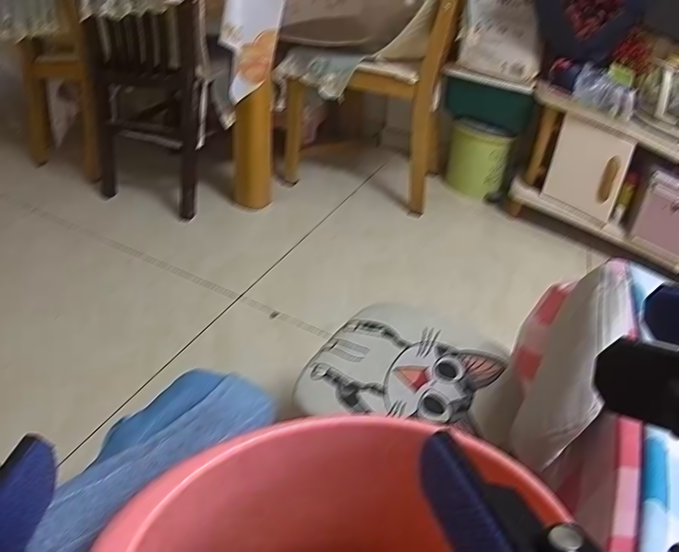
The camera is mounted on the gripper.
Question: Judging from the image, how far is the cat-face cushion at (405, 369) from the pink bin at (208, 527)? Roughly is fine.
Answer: ~41 cm

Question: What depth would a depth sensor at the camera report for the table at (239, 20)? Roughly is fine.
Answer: ~100 cm

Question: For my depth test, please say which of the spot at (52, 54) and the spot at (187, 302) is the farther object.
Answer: the spot at (52, 54)

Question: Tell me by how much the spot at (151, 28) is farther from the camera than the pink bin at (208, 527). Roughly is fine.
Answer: ~82 cm

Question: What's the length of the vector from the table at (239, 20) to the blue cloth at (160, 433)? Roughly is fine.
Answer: ~102 cm

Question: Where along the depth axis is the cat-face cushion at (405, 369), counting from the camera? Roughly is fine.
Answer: ~60 cm

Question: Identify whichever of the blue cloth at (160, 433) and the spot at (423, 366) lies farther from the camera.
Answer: the spot at (423, 366)

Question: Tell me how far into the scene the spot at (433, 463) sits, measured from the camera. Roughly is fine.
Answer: ~11 cm

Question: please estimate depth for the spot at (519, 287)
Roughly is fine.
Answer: ~126 cm

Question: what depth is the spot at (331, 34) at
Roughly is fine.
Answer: ~125 cm

